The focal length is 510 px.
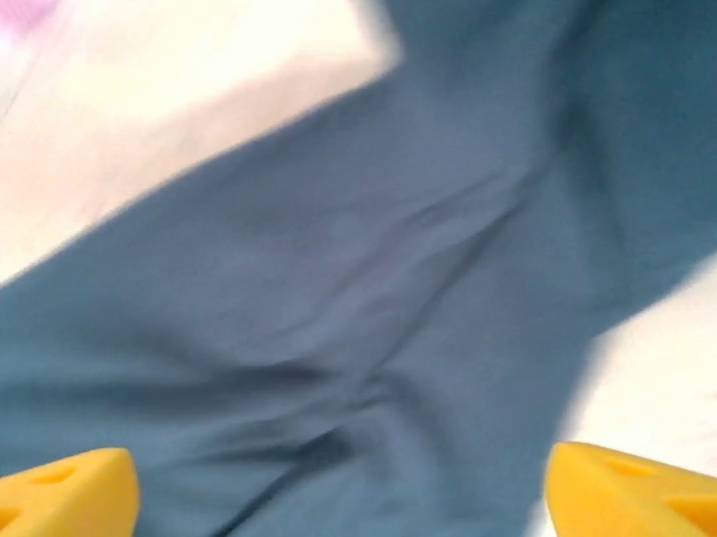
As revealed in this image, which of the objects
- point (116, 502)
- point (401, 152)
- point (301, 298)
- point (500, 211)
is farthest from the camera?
point (301, 298)

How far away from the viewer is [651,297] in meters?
0.238

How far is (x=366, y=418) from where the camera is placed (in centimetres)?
30.6

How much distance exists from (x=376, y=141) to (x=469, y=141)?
0.187ft

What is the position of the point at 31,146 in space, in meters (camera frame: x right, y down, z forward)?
(-0.358, -0.134, 0.543)

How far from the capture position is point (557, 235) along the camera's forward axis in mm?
259

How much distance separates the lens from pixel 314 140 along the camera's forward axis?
33.3 cm

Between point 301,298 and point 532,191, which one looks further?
point 301,298

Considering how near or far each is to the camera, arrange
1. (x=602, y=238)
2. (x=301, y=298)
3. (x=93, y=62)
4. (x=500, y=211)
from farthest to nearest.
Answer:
(x=93, y=62) → (x=301, y=298) → (x=500, y=211) → (x=602, y=238)

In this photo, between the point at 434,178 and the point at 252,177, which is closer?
the point at 434,178

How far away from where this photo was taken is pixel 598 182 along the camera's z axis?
250mm

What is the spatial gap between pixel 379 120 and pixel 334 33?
0.072 m

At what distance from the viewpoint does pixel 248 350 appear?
33.9cm

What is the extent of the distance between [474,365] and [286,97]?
216 millimetres

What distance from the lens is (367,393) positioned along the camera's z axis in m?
0.306

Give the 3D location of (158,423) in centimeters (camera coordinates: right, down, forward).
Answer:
(-13.9, 10.8, 34.6)

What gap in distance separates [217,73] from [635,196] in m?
0.301

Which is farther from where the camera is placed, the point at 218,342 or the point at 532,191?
the point at 218,342

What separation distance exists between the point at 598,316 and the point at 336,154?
6.94 inches

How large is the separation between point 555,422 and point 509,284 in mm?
72

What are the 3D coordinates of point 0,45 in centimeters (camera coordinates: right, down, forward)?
(-42.7, -26.7, 59.0)

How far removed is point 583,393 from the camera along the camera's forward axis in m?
0.251

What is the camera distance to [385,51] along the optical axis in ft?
1.025
